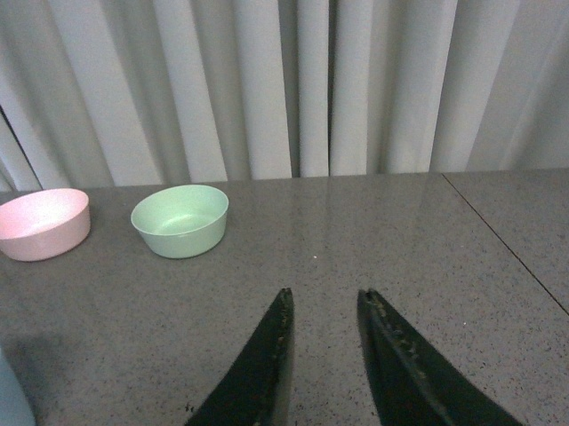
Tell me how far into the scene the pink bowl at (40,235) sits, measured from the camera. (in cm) 40.6 cm.
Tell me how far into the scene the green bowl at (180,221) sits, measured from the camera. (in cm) 49.0 cm.
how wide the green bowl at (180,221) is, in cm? 11.5 cm.
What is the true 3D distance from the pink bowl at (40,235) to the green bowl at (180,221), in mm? 163 mm.
